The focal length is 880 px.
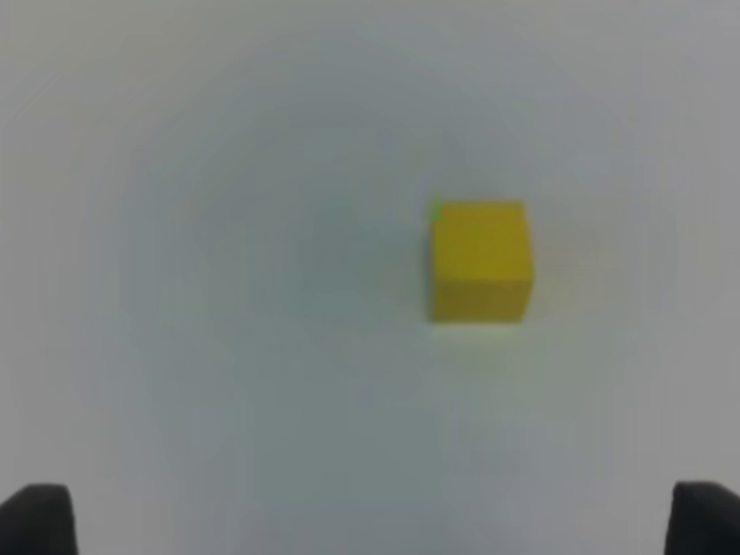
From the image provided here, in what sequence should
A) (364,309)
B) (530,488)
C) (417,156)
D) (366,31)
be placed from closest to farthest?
(530,488) < (364,309) < (417,156) < (366,31)

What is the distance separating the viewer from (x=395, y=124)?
45.5 cm

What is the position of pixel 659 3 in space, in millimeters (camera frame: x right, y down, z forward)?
(161, -153, 505)

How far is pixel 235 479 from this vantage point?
352mm

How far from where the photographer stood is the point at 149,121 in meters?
0.454

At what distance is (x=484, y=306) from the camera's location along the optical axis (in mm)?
370

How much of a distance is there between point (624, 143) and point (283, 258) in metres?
0.181

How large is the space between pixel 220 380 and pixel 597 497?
160 mm

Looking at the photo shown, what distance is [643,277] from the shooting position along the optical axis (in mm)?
406

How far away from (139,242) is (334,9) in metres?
0.183

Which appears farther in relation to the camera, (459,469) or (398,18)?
(398,18)

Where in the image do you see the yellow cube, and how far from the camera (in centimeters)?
(479, 261), 35.5 centimeters

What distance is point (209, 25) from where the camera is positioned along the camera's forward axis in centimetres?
49.2

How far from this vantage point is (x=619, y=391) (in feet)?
1.231

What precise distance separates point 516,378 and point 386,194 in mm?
112

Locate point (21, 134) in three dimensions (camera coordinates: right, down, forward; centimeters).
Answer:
(-17.7, -7.2, 44.8)

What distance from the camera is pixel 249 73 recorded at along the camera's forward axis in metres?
0.473
